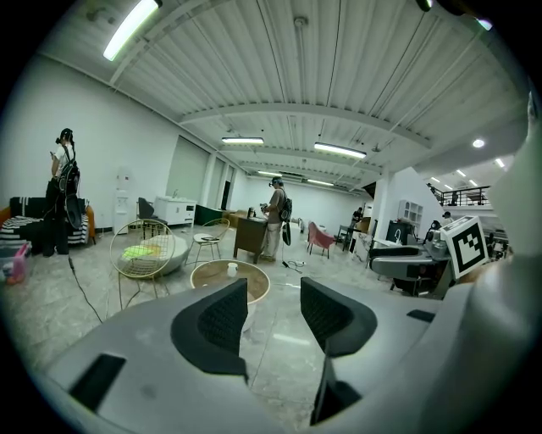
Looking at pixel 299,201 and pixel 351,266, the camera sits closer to pixel 351,266.
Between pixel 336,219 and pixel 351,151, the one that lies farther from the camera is pixel 336,219.
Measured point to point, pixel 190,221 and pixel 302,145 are 3.8 m apart.
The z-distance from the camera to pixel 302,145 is 3.2 m.
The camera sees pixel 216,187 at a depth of 4.9 m.
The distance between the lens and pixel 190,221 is 3.2 m.
